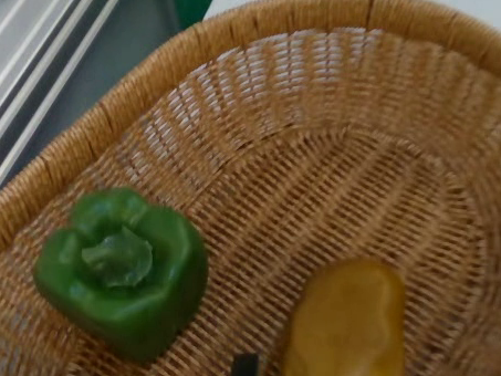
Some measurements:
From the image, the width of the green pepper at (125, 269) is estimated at 8cm.
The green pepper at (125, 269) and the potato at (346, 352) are 11cm apart.
